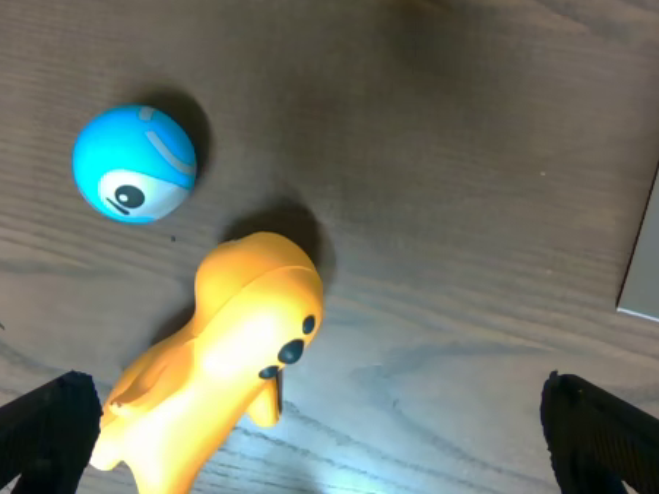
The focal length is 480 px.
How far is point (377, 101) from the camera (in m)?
0.270
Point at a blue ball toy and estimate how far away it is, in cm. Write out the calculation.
Pixel: (133, 162)
Opposite edges: (73, 164), (195, 164)
Apparent size = 195 - 73 = 122 px
Real size: about 5.6 cm
Distance from the camera = focal length * real size / apparent size = 480 * 5.6 / 122 = 22.0 cm
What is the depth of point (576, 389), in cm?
8.2
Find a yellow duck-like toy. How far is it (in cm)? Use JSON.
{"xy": [202, 379], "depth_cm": 20.9}
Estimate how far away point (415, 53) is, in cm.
26.9
